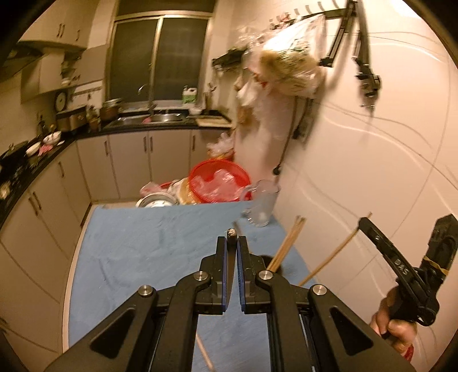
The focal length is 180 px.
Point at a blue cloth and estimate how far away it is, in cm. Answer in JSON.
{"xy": [129, 248], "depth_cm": 44.4}
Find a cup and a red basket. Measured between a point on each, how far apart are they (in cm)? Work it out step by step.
Cup: at (264, 193), depth ~ 53.8 cm
Red basket: at (205, 169), depth ~ 99.8 cm
Difference in the image plane ~ 28.2 cm
Depth difference = 99.8 - 53.8 = 46.0 cm
Straight-line distance = sqrt(difference in the image plane**2 + depth difference**2) = sqrt(28.2**2 + 46.0**2) = 54.0 cm
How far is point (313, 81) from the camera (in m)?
0.429
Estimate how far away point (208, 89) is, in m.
1.602
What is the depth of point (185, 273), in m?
0.420
